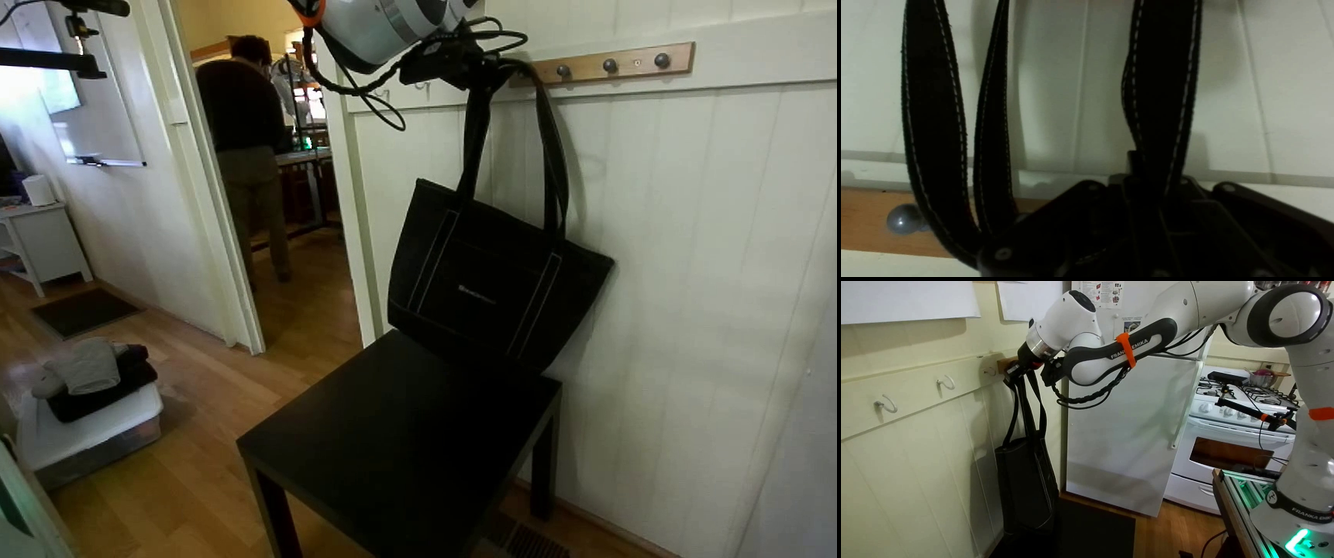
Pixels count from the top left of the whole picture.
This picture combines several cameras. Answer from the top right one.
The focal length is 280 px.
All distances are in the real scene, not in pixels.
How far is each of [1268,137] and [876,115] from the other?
0.369m

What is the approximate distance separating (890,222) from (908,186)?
58mm

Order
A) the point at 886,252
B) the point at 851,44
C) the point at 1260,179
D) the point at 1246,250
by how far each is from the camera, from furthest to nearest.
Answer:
the point at 851,44
the point at 1260,179
the point at 886,252
the point at 1246,250

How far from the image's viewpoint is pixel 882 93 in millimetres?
287

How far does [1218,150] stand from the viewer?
0.247 m

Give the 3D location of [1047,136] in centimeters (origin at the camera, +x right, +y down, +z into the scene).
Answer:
(-3.7, -0.3, 25.1)

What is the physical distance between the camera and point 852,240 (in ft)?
0.649

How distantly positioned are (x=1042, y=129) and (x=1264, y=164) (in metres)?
0.194

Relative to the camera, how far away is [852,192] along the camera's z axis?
209 mm

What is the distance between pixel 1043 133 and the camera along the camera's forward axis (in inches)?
9.92

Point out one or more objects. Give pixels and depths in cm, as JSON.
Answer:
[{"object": "straps", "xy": [1165, 76], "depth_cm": 12.1}]

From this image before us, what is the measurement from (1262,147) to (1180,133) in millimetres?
170

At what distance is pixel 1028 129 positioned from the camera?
0.831ft

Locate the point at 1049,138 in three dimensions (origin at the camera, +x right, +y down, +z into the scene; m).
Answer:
(-0.036, -0.001, 0.250)

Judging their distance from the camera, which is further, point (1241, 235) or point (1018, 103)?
point (1018, 103)

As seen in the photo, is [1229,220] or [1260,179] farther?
[1260,179]

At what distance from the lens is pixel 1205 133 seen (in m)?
0.252

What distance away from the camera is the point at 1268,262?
73 millimetres
